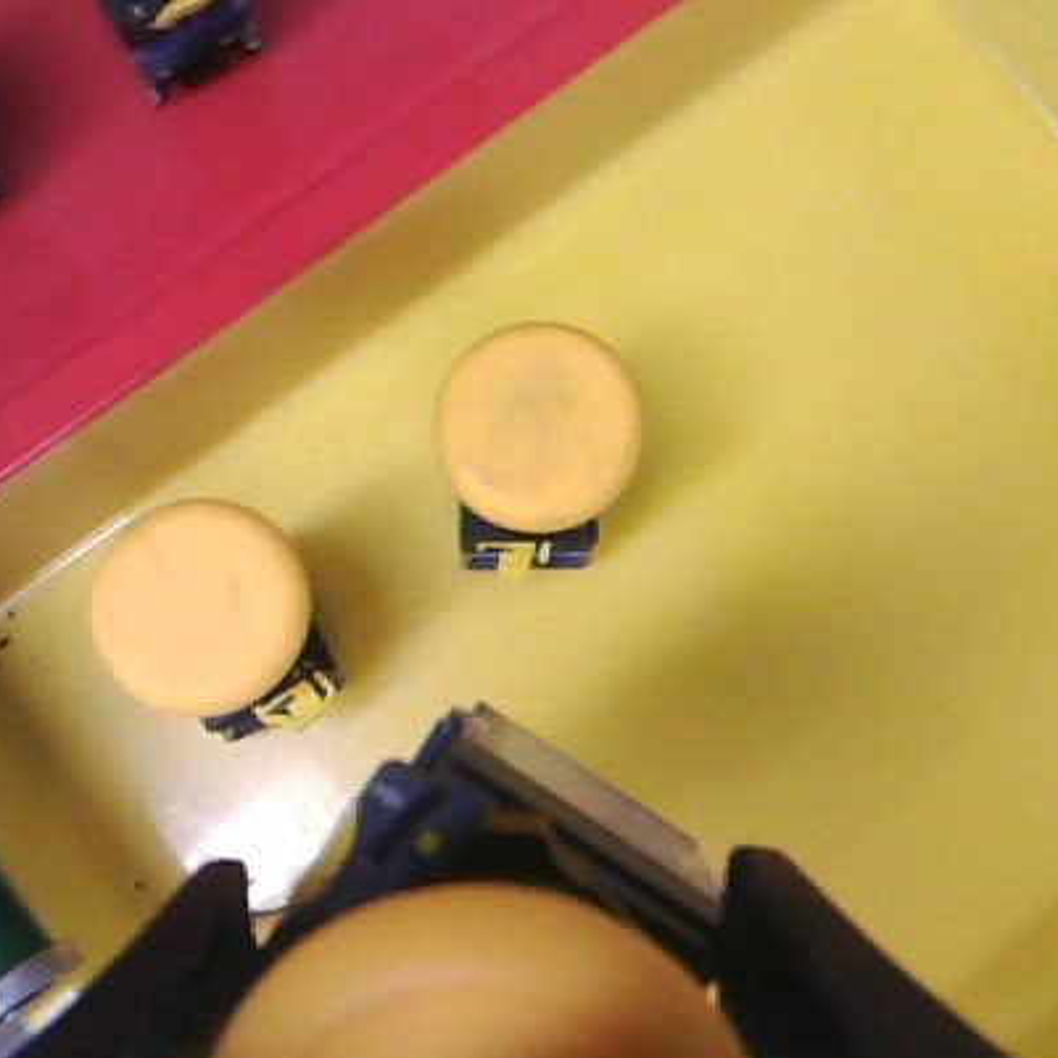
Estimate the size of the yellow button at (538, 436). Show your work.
Real size: about 3.8 cm
Edges: (538, 323), (538, 531)
Size in the image = 531 - 323 = 208 px
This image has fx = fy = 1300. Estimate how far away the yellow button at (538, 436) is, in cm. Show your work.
Depth = focal length * real size / size in the image = 1300 * 3.8 / 208 = 23.8 cm
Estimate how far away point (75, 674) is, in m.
0.30
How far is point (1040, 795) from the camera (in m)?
0.30
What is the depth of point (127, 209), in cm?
31.1
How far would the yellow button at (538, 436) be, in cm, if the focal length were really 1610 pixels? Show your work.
Depth = focal length * real size / size in the image = 1610 * 3.8 / 208 = 29.4 cm
